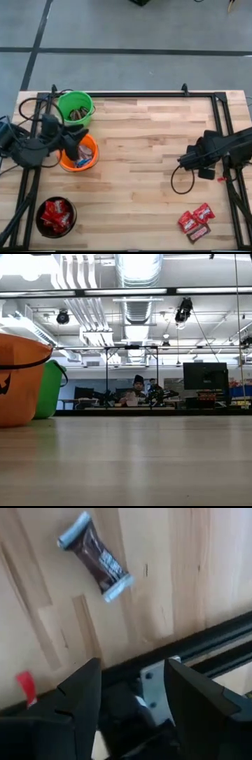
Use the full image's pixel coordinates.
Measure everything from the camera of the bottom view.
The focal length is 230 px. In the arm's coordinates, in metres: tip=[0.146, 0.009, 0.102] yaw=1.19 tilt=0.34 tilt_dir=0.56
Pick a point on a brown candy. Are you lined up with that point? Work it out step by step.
Brown candy: at (95, 558)
Spot straight below the gripper: (93, 587)
Offset right in the image ≈ 0.001 m
Offset up in the image ≈ 0.030 m
Image right, in the arm's axes = (cos(yaw), sin(yaw)) = (cos(1.19), sin(1.19)) = (0.372, 0.928)
Image up, in the arm's axes = (-sin(yaw), cos(yaw)) = (-0.928, 0.372)
Move = offset right * image right + offset up * image up = 0.001 * (0.372, 0.928) + 0.030 * (-0.928, 0.372) = (-0.027, 0.012) m
New position = tip + move = (0.146, 0.009) + (-0.027, 0.012) = (0.119, 0.021) m
Length of the move = sqrt((-0.027)^2 + 0.012^2) = 0.030 m
Lined up (within 0.02 m)? 0.030 >= 0.02, so no
